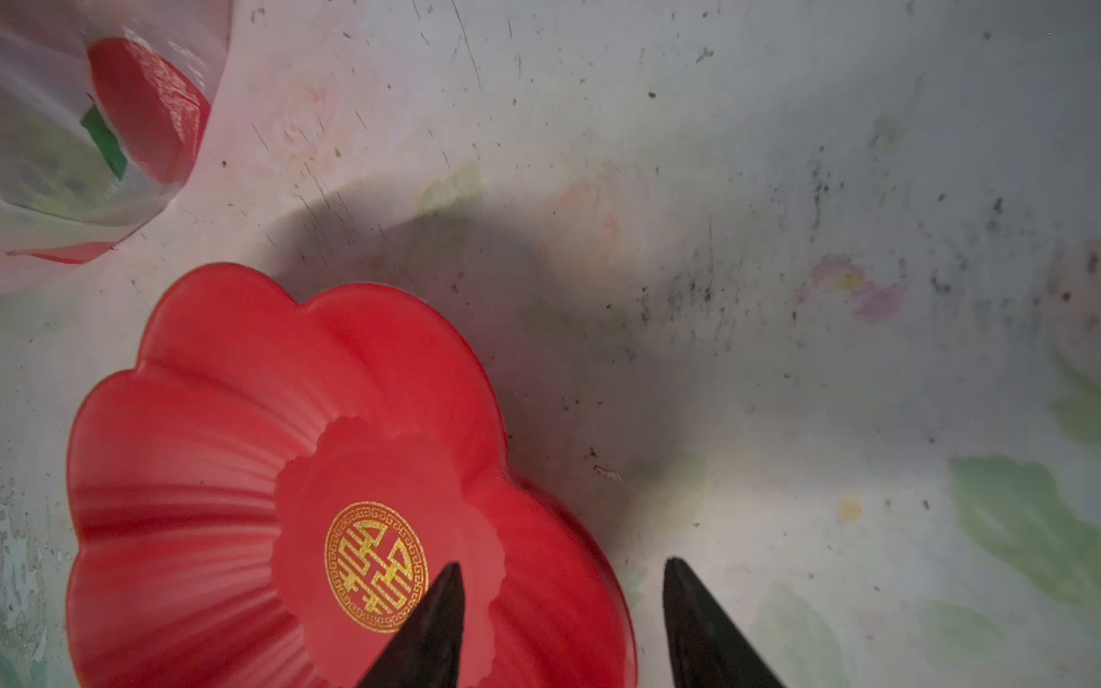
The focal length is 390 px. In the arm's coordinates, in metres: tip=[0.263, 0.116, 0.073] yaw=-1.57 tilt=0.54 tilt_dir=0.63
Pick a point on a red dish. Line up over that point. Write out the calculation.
Red dish: at (288, 464)
Spot straight below the gripper: (607, 489)
Error right in the picture ≈ -0.155 m
Error up in the picture ≈ -0.002 m
Picture right, in the arm's axes = (cos(yaw), sin(yaw)) = (cos(-1.57), sin(-1.57)) = (0.001, -1.000)
Picture up, in the arm's axes = (-sin(yaw), cos(yaw)) = (1.000, 0.001)
Move = error right × picture right + error up × picture up = -0.155 × (0.001, -1.000) + (-0.002) × (1.000, 0.001) = (-0.002, 0.155) m
New position = tip + move = (0.263, 0.116) + (-0.002, 0.155) = (0.261, 0.271) m
Distance to move = √((-0.002)² + 0.155²) = 0.155 m
Lined up already (within 0.02 m)? 0.155 ≥ 0.02, so no
